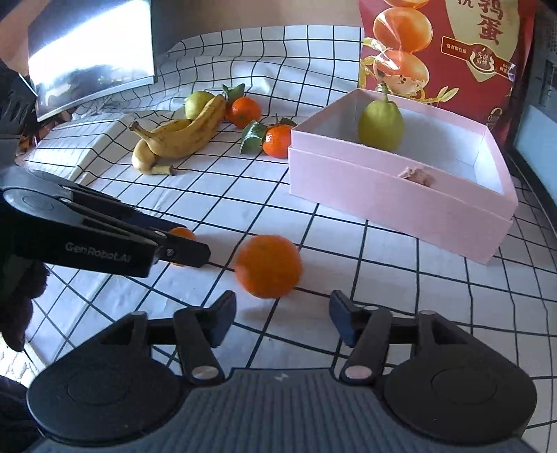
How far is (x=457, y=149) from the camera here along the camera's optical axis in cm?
28.5

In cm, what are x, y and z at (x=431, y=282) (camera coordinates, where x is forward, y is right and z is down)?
(17.1, 11.3, 3.6)

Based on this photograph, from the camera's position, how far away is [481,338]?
0.133 meters

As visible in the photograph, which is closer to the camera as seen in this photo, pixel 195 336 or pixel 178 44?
pixel 195 336

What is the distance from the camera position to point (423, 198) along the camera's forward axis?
177 millimetres

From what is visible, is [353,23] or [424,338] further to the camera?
[353,23]

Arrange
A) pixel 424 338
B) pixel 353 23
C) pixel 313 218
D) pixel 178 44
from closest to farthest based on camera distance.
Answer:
1. pixel 424 338
2. pixel 313 218
3. pixel 353 23
4. pixel 178 44

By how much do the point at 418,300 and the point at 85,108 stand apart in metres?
0.875

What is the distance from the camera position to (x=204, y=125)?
1.073 ft

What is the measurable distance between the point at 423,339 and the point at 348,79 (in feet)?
1.514

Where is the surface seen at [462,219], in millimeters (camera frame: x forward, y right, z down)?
(165, 140, -12)

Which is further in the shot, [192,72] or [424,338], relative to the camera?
[192,72]

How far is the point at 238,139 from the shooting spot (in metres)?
0.353

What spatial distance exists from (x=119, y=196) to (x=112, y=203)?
5.71 inches

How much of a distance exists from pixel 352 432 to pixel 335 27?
50.9cm

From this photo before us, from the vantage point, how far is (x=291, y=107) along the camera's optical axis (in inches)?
15.82

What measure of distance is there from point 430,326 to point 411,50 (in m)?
0.351

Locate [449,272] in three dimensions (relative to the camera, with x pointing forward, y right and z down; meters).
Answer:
(0.176, 0.134, 0.030)

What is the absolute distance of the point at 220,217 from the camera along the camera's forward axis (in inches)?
9.24

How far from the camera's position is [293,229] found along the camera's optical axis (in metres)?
0.219

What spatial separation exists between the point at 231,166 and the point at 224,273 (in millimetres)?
157

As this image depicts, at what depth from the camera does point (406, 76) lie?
10.88 inches

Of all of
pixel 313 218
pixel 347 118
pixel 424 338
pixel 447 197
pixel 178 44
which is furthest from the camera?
pixel 178 44
